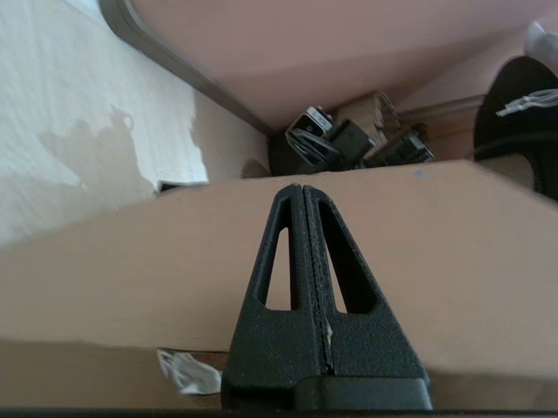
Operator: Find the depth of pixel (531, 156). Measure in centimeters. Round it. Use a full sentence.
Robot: From the viewpoint of this photo, pixel (531, 156) is 81 cm away.
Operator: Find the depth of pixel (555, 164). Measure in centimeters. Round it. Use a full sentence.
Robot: From the viewpoint of this photo, pixel (555, 164) is 74 cm away.
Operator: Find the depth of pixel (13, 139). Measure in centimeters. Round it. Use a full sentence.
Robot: From the viewpoint of this photo, pixel (13, 139) is 34 cm away.
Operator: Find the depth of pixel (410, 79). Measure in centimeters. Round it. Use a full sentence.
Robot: From the viewpoint of this photo, pixel (410, 79) is 98 cm away.
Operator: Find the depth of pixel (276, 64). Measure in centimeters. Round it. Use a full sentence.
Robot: From the viewpoint of this photo, pixel (276, 64) is 76 cm away.
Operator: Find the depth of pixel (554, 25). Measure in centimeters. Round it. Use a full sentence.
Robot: From the viewpoint of this photo, pixel (554, 25) is 82 cm away.
